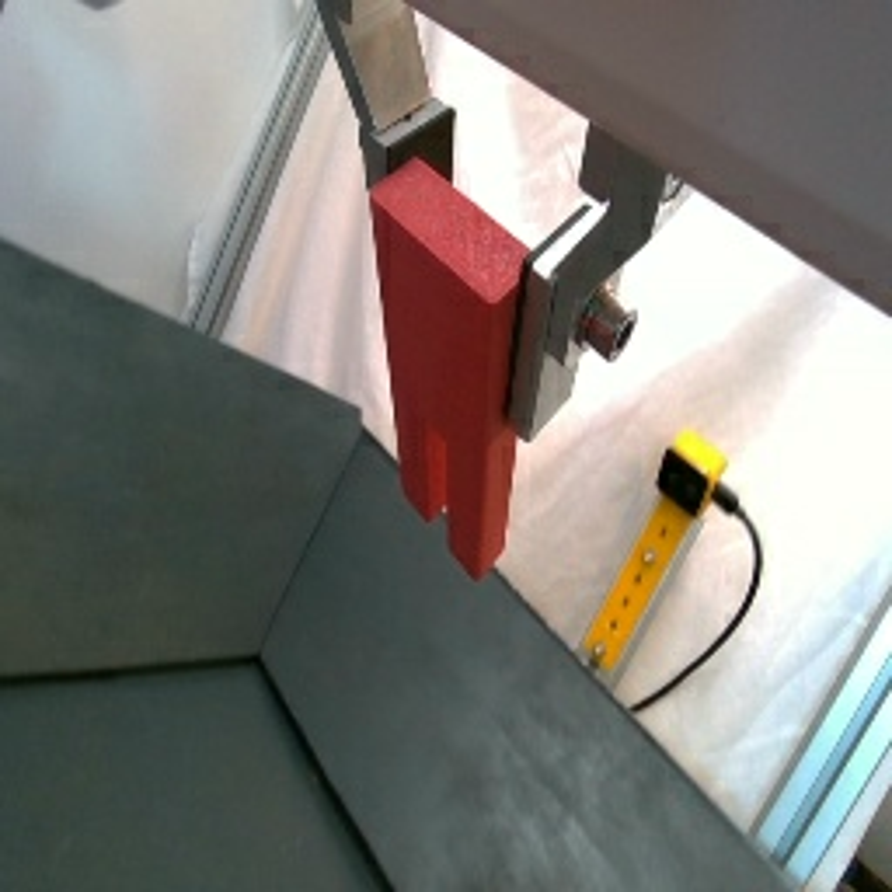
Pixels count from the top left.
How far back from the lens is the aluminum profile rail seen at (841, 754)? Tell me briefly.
About 41.7 centimeters from the camera.
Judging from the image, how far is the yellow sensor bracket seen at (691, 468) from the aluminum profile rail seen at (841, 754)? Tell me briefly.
My estimate is 19.6 centimeters.
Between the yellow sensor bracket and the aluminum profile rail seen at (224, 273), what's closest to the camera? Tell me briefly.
The yellow sensor bracket, it seems.
